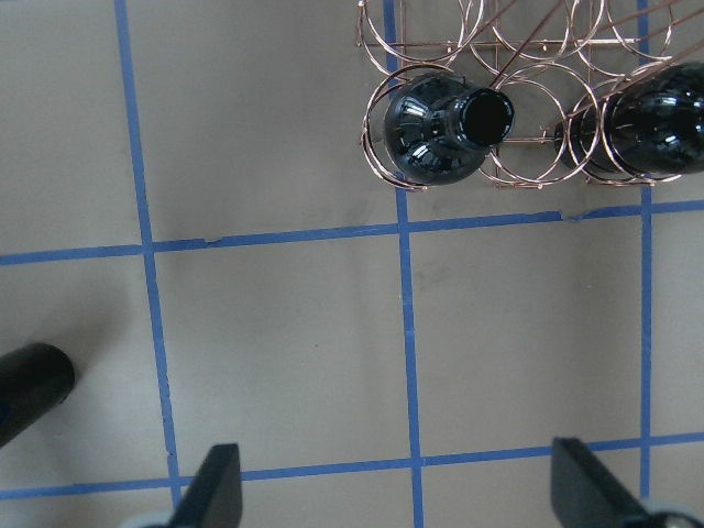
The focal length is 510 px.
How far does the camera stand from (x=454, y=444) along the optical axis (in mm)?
514

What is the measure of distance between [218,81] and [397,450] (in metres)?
0.40

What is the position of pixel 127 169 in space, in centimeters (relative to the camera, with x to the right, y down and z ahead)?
(-21.5, -8.4, 47.1)

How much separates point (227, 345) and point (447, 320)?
0.22 m

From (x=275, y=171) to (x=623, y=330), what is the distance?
37.5cm

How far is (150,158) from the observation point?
0.47 m

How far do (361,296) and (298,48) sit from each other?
0.24 m

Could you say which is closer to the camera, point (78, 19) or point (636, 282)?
point (78, 19)

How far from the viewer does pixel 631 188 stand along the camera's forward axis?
1.598 feet

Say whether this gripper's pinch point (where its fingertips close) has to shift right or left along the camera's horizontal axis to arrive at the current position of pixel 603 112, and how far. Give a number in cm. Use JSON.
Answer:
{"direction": "right", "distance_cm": 17.6}

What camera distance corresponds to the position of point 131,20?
455mm

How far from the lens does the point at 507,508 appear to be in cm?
52.4

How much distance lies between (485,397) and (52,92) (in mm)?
501

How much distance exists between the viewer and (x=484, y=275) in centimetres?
49.3

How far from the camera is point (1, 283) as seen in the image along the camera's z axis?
1.579 ft

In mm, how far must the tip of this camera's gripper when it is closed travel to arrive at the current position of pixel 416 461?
386

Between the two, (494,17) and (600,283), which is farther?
(600,283)

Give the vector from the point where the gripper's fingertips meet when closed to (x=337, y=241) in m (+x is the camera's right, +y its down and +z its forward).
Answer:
(-0.031, -0.079, 0.326)

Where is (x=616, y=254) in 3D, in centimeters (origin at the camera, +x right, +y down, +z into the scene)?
(25.1, -0.6, 49.5)

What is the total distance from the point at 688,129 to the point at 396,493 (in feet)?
1.36

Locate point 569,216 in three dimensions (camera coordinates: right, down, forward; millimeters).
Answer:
(202, -43, 489)

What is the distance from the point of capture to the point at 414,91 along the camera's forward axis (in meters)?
0.32

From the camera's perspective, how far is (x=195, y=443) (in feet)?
1.66

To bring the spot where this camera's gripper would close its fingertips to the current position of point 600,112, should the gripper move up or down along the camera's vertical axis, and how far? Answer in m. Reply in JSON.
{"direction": "up", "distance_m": 0.174}
